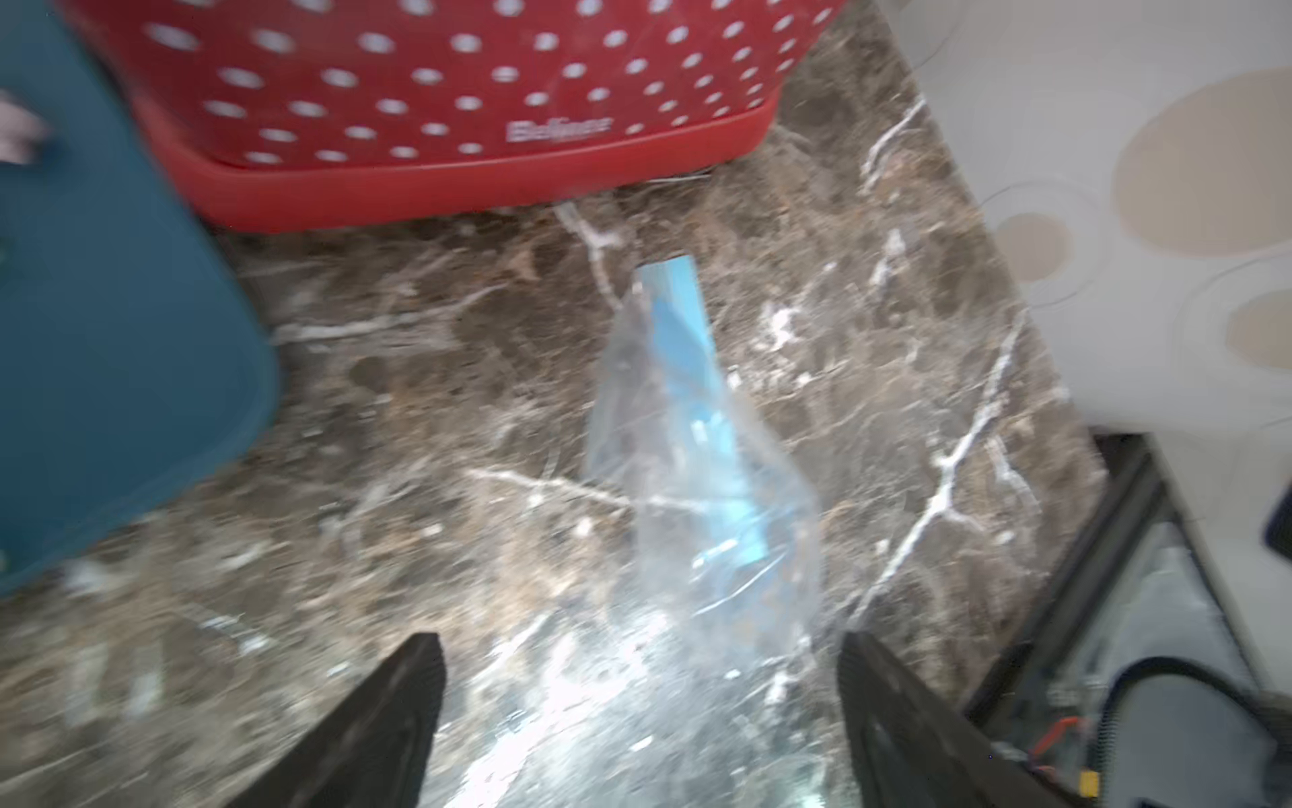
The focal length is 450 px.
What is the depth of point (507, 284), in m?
0.223
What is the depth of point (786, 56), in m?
0.198
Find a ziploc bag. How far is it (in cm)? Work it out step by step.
Location: (764, 512)
Edge pixels: (614, 321), (787, 653)
Span in pixels = sqrt((787 - 614)^2 + (653 - 321)^2) = 374 px
Real span ≈ 19.9 cm
Depth = focal length * real span / span in pixels = 450 * 19.9 / 374 = 23.9 cm
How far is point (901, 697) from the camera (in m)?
0.076
